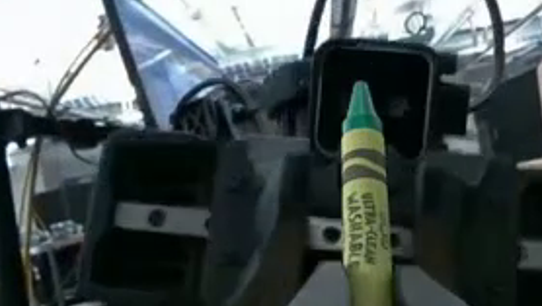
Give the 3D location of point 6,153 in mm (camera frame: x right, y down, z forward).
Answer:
(-414, 1, 1024)

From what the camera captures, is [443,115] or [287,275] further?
[443,115]

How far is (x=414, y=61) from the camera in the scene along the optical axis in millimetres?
236

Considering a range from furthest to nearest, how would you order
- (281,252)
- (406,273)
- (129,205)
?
1. (129,205)
2. (281,252)
3. (406,273)

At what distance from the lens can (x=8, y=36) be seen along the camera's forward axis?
164.43 inches

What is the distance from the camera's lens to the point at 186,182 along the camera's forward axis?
22.6 cm

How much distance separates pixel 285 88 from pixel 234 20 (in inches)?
155.93

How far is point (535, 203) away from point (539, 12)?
431.5cm

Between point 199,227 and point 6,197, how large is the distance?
2.874 feet

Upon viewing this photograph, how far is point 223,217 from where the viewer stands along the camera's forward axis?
20.0 cm

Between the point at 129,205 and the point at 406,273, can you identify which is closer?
the point at 406,273

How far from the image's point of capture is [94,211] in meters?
0.219

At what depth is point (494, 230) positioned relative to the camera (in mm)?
180

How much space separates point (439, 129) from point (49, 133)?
36.50 inches

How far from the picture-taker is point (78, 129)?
1.105 m

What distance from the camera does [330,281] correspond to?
0.096m

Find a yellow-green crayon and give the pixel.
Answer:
[365,199]

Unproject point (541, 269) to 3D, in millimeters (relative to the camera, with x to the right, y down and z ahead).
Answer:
(87, 38, 197)
